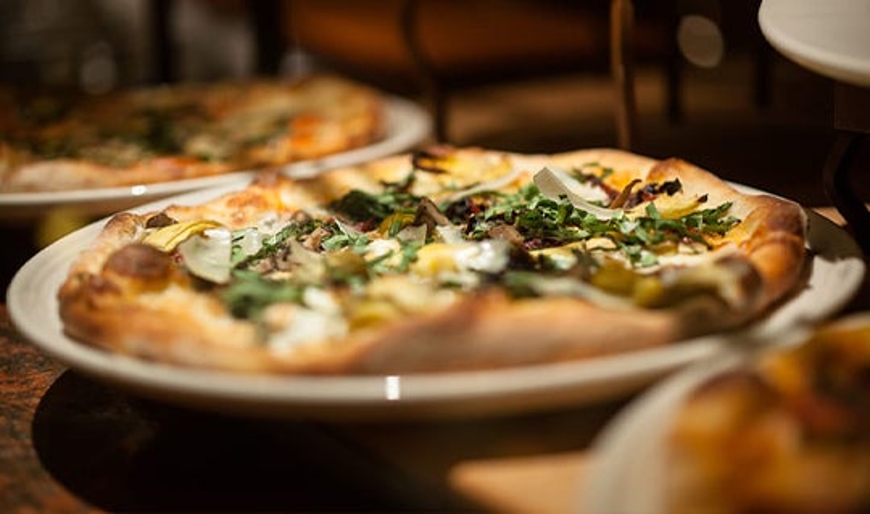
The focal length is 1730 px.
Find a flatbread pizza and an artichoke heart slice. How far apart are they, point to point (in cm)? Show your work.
Flatbread pizza: at (439, 263), depth ≈ 66.6 cm
Artichoke heart slice: at (178, 234), depth ≈ 72.2 cm
Gap in the image plane ≈ 11.0 cm
Depth gap = 72.2 - 66.6 = 5.6 cm
Distance = sqrt(gap in the image plane^2 + depth gap^2) = sqrt(11.0^2 + 5.6^2) = 12.3 cm
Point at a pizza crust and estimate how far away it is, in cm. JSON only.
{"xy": [445, 323], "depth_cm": 57.5}
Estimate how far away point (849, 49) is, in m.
0.639
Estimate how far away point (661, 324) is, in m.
0.581
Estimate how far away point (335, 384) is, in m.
0.565
